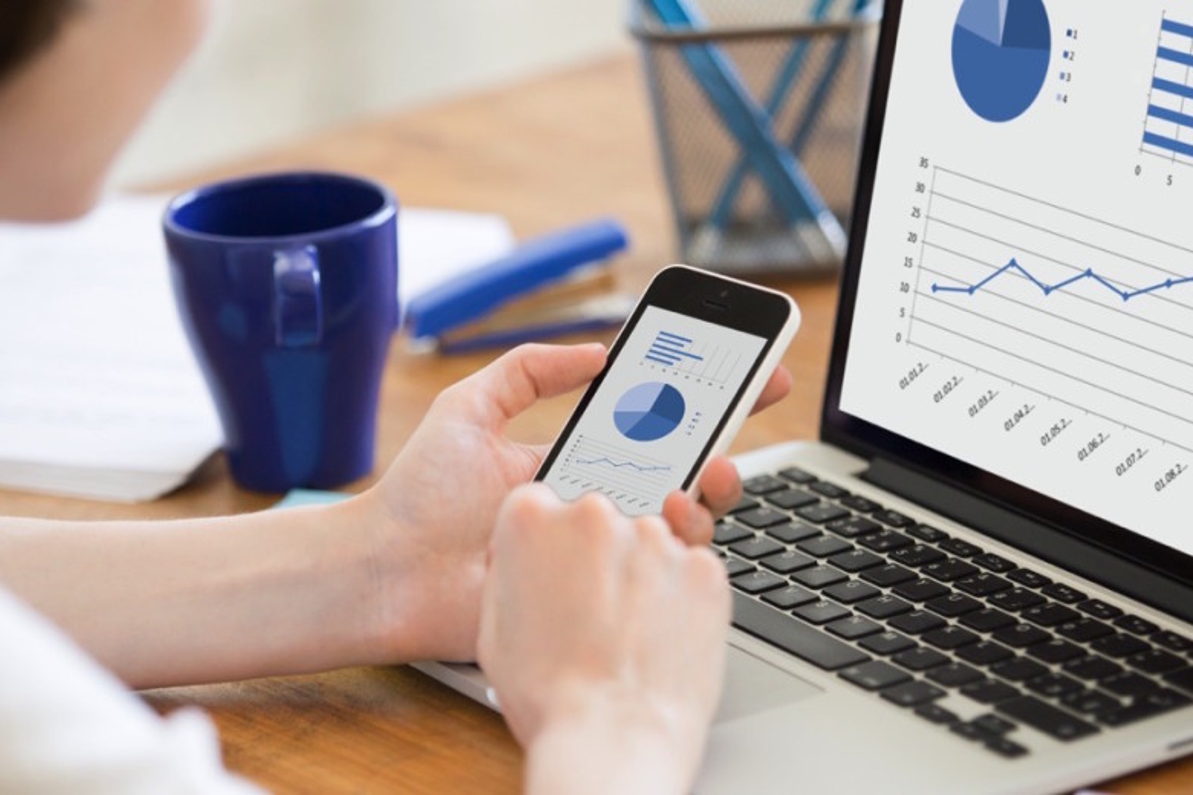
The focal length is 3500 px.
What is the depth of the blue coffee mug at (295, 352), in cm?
143.6
